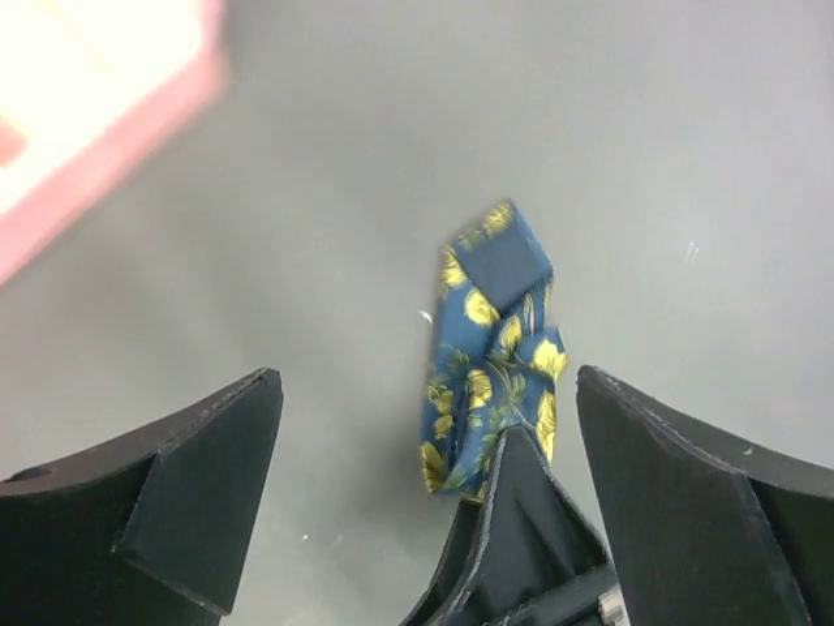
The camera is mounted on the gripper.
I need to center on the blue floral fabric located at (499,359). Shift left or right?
Should be right.
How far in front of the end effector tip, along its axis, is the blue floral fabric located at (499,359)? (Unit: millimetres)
Something like 101 millimeters.
